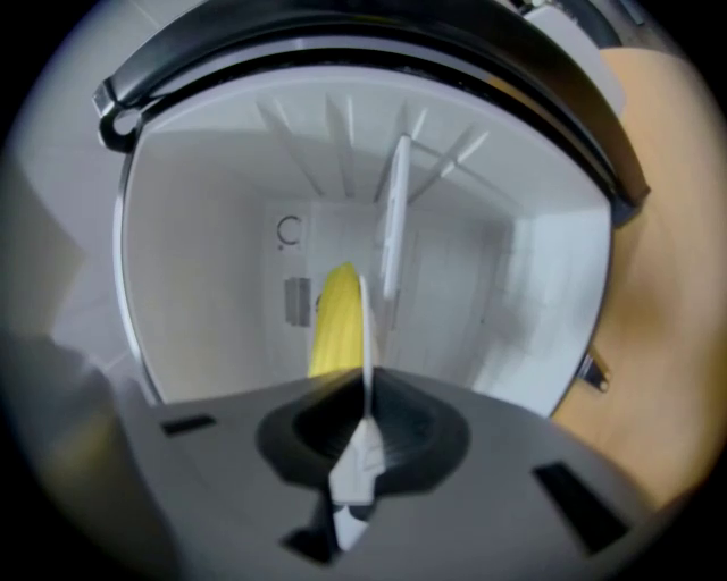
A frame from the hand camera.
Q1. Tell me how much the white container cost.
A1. The photo can't show what the white container cost, so I can't tell.

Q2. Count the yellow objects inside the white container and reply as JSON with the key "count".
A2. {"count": 1}

Q3. Need depth of pixel (210, 309) from the camera. (in mm) No need to be exact. Write numbers in words.
A3. One hundred forty-five millimetres

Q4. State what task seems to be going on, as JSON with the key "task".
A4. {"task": "moving an item into or out of a container with a gripper"}

Q5. Can you tell me whether pixel (299, 347) or pixel (258, 162) is closer to the camera?
A5. Pixel (258, 162)

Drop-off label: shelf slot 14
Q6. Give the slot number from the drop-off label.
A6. Slot 14

Q7. For this photo, is the corn at (335, 318) or pixel (445, 339) closer to the camera?
A7. The corn at (335, 318)

